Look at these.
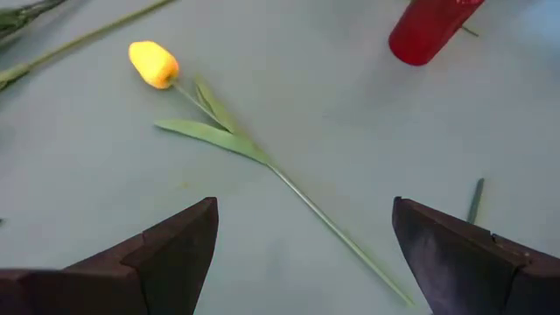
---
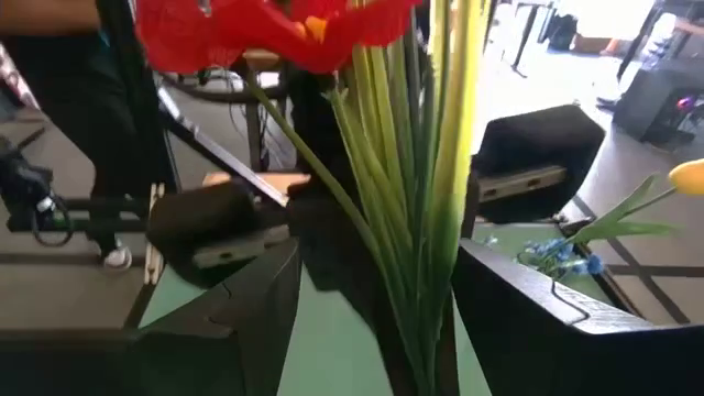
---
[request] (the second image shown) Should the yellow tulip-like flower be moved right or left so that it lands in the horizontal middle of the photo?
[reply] left
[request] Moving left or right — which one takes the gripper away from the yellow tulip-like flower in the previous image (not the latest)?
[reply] right
